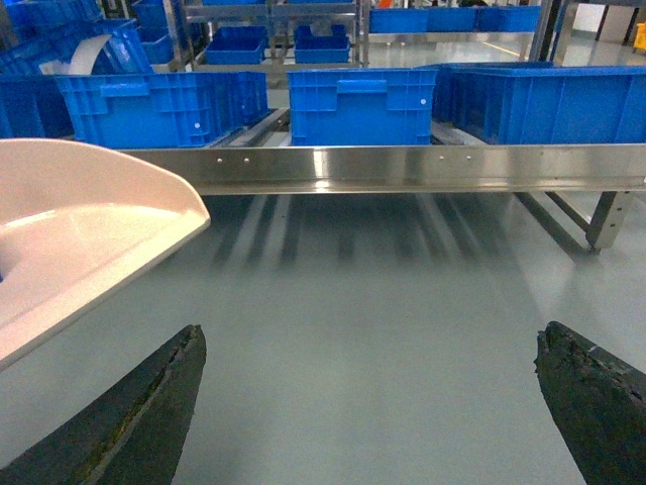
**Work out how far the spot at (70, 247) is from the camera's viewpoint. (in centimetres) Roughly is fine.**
29 cm

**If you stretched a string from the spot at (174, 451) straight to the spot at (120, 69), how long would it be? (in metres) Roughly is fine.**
1.59 m

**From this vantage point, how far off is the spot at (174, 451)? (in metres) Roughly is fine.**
0.08 m

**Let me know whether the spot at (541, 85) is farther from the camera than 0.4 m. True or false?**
true

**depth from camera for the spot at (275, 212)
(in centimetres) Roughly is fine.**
140 cm

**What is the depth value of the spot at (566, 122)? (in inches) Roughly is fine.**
33 in

